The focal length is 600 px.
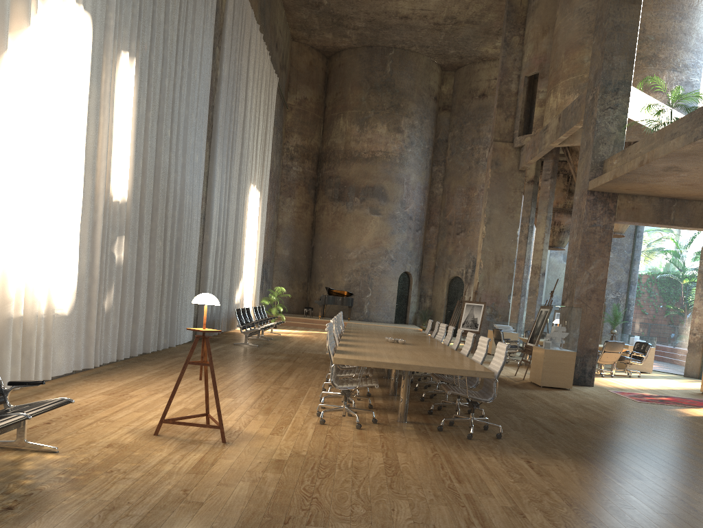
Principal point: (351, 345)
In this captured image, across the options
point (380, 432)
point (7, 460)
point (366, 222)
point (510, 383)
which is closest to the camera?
point (7, 460)

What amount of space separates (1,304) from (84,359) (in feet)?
6.96

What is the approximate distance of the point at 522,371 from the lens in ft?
45.8

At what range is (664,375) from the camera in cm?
1642

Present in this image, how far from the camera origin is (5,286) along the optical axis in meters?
6.01

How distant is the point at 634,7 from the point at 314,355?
9.31 m

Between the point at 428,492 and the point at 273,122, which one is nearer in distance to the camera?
the point at 428,492

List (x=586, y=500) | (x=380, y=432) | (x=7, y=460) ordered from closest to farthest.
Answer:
(x=7, y=460), (x=586, y=500), (x=380, y=432)

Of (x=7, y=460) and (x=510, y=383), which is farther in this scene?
(x=510, y=383)

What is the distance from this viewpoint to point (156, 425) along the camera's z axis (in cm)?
567

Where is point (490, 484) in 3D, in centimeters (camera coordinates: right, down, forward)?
(110, 110, 478)

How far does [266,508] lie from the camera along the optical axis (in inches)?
150

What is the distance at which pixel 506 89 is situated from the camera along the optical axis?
18.5 metres

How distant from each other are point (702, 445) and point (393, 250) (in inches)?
755

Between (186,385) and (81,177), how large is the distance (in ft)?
9.43

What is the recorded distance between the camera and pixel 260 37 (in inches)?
689

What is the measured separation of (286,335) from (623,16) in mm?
11555

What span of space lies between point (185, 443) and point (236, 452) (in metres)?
0.47

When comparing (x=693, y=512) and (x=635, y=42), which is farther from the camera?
(x=635, y=42)

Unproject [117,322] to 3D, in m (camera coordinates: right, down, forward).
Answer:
(-3.43, -0.35, 8.86)

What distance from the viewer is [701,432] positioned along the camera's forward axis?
8.08 metres

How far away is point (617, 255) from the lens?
18.3 m

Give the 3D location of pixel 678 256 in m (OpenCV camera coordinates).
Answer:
(18.18, -4.97, 33.53)
